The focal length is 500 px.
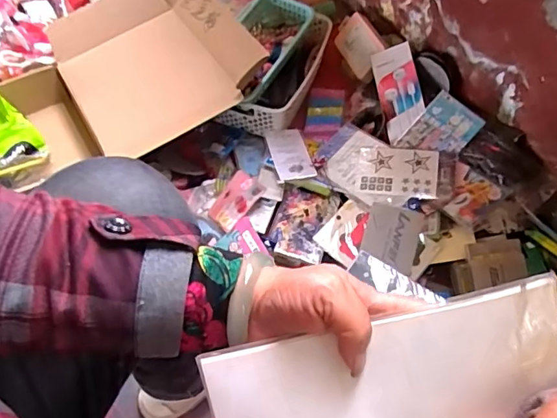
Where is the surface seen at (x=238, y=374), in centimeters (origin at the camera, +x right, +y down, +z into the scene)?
(-2.5, 10.7, 31.3)

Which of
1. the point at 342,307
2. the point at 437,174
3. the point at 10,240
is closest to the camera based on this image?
the point at 342,307

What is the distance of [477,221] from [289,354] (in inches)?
23.33

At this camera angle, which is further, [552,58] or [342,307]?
[552,58]

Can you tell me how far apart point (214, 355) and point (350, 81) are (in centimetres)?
84.4

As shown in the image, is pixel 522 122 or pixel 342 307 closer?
pixel 342 307

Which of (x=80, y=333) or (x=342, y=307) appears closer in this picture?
(x=342, y=307)

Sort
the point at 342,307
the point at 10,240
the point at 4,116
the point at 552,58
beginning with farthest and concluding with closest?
1. the point at 4,116
2. the point at 552,58
3. the point at 10,240
4. the point at 342,307

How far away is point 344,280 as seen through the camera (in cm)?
29.9

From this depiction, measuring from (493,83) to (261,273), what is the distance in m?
0.72

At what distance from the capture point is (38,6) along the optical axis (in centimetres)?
119.4

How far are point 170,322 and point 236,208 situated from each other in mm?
540

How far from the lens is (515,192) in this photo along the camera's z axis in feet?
2.69

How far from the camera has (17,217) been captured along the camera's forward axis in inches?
12.59

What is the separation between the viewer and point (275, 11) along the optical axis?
1.06 metres

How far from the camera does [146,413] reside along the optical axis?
725 mm

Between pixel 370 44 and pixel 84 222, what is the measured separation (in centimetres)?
82.8

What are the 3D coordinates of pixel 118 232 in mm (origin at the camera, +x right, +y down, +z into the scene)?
(-101, 16, 321)

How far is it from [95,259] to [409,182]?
2.112 feet

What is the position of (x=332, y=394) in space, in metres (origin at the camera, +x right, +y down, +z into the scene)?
(0.035, 0.118, 0.303)

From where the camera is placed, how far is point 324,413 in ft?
1.00

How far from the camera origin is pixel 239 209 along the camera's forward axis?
0.84 metres

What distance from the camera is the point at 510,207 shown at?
811 millimetres
